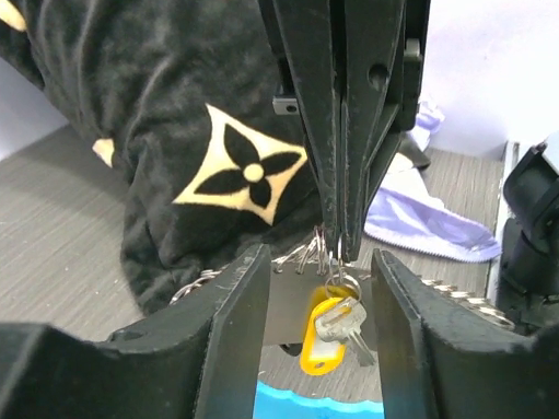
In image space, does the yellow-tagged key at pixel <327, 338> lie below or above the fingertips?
Below

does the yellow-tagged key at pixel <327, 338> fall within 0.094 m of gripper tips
Yes

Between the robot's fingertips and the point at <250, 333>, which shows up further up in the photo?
The robot's fingertips

